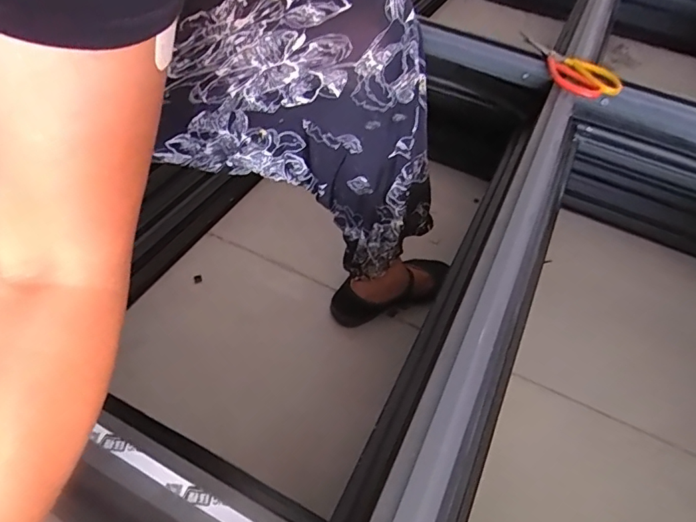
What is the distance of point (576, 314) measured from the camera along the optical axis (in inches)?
35.43

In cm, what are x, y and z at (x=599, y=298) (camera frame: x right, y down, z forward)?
(49.7, 7.5, 94.5)

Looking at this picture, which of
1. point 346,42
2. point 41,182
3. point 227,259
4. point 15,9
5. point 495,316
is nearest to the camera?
point 15,9

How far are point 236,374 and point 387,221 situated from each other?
34.2cm

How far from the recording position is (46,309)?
0.233m

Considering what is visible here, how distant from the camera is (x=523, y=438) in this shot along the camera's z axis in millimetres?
732

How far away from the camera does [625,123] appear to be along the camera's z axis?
671mm

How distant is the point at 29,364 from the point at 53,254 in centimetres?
5.3

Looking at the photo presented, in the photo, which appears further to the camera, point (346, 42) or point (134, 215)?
point (346, 42)

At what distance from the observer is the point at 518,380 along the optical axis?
0.792 meters

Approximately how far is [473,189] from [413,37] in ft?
2.141

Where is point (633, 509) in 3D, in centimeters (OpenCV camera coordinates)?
(40.3, 35.1, 67.6)

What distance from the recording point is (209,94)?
18.26 inches

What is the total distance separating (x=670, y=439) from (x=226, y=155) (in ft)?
2.545

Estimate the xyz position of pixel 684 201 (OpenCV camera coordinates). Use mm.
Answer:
(656, -117, 933)

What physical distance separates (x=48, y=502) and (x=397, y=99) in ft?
1.552

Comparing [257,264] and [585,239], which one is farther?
[585,239]

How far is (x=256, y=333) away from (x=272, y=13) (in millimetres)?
511

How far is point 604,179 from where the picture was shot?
103.5cm

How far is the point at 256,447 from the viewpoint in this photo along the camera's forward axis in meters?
0.681

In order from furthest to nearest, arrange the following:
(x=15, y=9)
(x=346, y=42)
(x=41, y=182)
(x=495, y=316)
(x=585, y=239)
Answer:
(x=585, y=239)
(x=346, y=42)
(x=495, y=316)
(x=41, y=182)
(x=15, y=9)

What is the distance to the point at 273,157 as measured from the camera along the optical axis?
22.23 inches

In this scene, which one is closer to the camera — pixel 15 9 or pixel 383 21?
pixel 15 9
